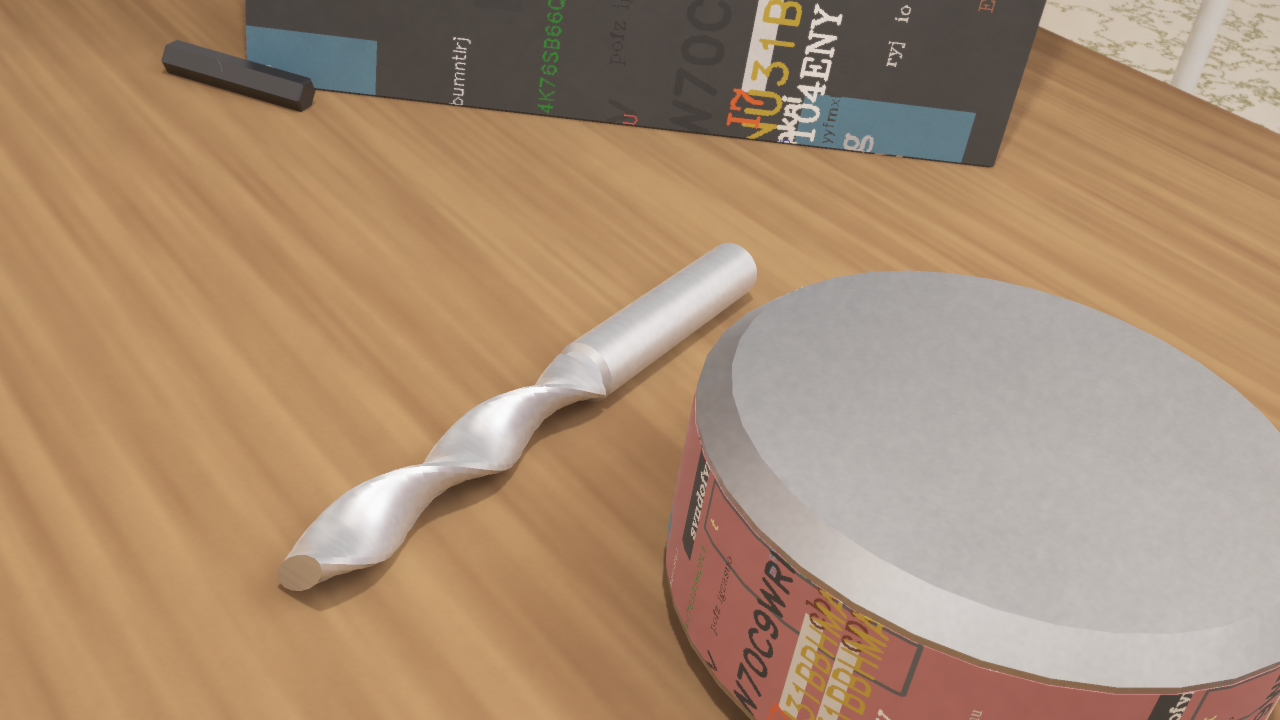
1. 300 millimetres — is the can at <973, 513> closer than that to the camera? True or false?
True.
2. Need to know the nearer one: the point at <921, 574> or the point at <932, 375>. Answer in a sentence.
Comparing how far the point at <921, 574> and the point at <932, 375> are from the camera, the nearer is the point at <921, 574>.
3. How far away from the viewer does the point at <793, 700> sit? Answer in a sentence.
In this image, the depth of the point at <793, 700> is roughly 157 millimetres.
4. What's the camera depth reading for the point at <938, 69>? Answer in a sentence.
The point at <938, 69> appears at a camera distance of 315 millimetres.
